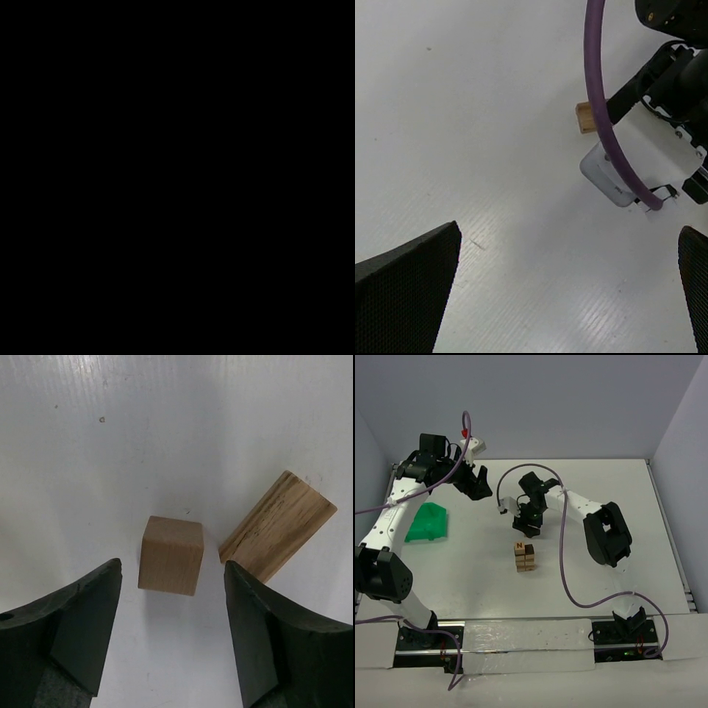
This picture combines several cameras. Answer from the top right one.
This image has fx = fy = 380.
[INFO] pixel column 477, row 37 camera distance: 416 mm
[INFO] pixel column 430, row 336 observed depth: 126 mm
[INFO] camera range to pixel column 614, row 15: 420 mm
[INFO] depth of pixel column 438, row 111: 407 mm
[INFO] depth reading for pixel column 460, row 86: 410 mm
